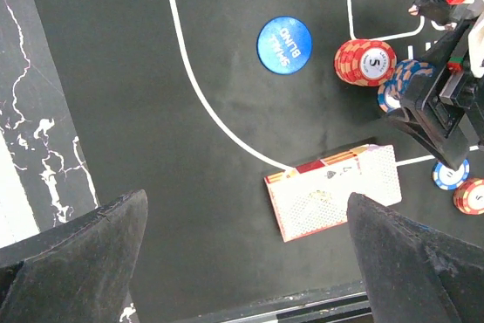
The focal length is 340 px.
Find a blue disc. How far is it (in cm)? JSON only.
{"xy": [285, 44], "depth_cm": 30.2}
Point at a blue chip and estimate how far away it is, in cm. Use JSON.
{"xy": [447, 179], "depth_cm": 36.2}
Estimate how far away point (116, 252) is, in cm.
11.8
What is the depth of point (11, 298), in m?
0.067
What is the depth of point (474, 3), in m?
0.178
